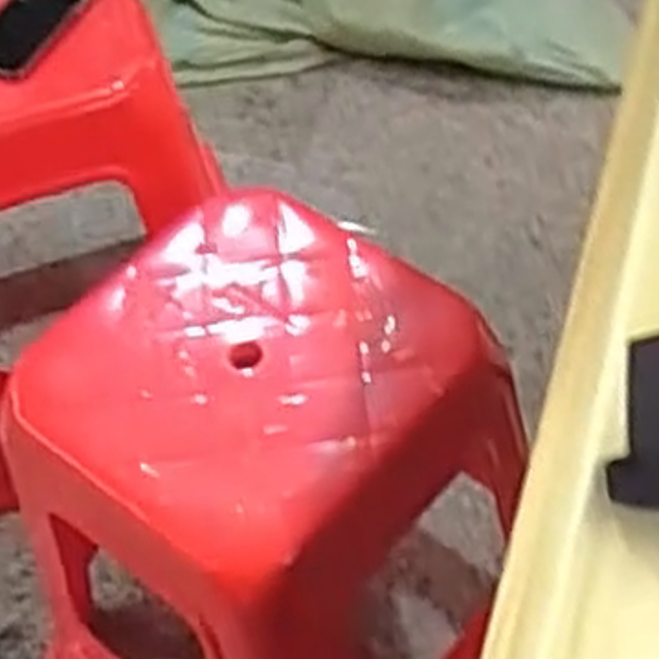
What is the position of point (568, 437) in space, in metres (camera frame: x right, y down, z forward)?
(0.126, 0.057, 0.708)

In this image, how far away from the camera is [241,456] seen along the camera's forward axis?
101.4cm

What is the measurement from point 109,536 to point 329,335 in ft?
0.759

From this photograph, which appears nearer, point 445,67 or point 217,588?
point 217,588

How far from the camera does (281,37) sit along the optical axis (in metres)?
2.032

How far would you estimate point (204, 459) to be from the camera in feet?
3.325

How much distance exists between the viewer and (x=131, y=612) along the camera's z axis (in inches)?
58.21

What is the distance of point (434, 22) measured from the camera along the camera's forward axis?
1980mm

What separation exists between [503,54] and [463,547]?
0.778 meters

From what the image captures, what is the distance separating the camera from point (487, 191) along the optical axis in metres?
1.856

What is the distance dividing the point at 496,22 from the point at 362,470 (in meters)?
1.135

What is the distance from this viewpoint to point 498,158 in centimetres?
188.4

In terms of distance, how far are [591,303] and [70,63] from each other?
0.678 meters

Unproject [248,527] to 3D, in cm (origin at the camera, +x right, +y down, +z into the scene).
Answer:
(-5.8, 14.4, 98.7)

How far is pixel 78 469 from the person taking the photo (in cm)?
103.7

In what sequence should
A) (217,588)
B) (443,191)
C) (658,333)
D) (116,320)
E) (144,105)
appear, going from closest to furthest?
(658,333) → (217,588) → (116,320) → (144,105) → (443,191)

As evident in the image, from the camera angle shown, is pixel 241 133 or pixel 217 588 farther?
pixel 241 133

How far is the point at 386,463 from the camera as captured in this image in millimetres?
1001

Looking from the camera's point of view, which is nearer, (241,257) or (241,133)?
(241,257)

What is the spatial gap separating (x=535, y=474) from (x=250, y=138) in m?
1.242

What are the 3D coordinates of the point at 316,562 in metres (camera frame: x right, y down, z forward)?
(-0.009, 0.177, 1.033)

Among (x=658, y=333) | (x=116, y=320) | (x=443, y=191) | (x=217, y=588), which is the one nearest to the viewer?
(x=658, y=333)

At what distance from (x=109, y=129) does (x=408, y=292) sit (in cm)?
36.2
